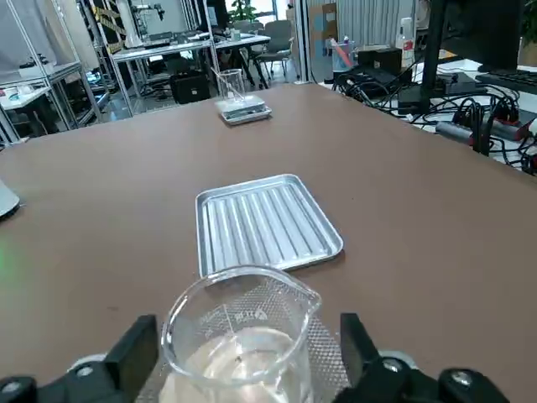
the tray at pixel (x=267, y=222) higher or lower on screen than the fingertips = higher
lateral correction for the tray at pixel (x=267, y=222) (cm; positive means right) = 0.3
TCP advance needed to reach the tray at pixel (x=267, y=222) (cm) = 36.4
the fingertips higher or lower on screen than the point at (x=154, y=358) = higher
